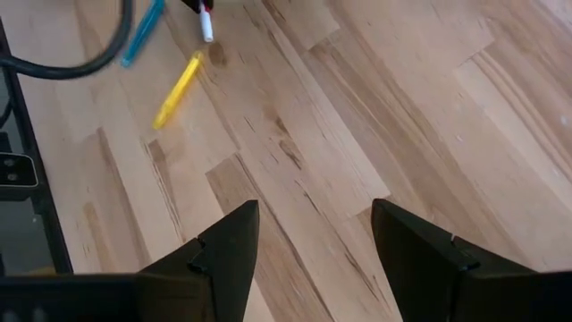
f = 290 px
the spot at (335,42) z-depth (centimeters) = 25.4
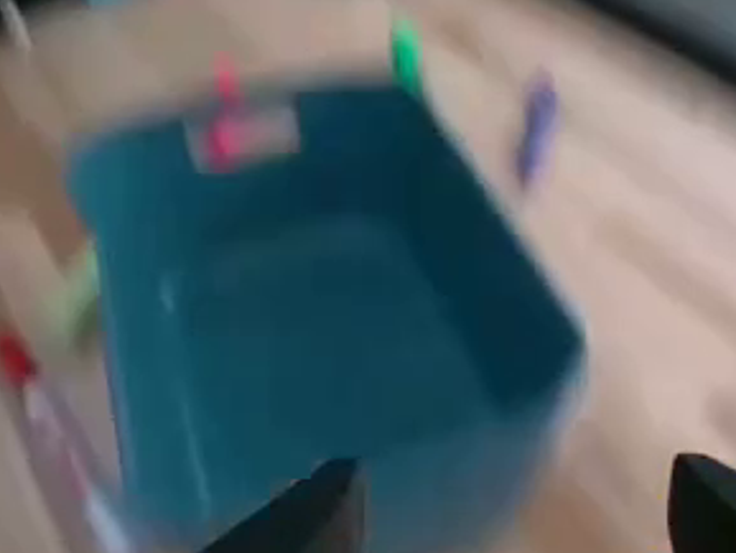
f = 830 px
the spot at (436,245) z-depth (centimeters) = 35.3
